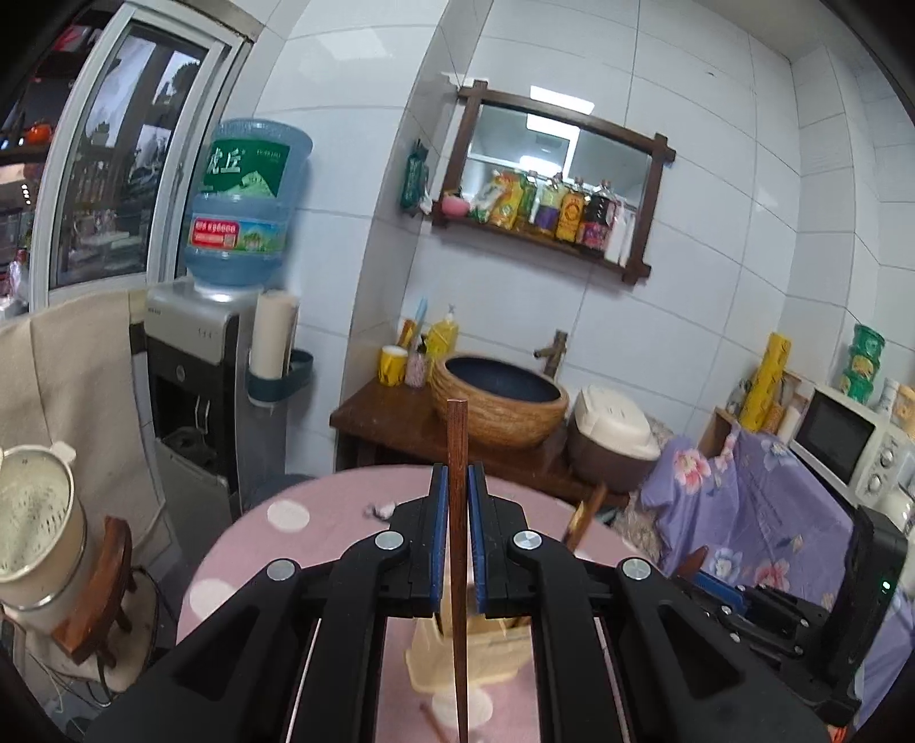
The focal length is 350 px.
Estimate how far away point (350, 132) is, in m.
0.670
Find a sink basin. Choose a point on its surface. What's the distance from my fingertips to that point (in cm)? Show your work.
Where the fingertips would meet: pixel (457, 475), depth ~ 13.1 cm
Sink basin: pixel (516, 406), depth ~ 79.3 cm
Forward = object depth - fingertip depth = 79.3 - 13.1 = 66.2 cm
Right of the fingertips ~ 13.2 cm
Down from the fingertips ~ 1.6 cm
Total distance = sqrt(forward**2 + right**2 + down**2) = sqrt(66.2**2 + 13.2**2 + 1.6**2) = 67.5 cm
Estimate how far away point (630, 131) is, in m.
0.851
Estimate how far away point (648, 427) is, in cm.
73.7
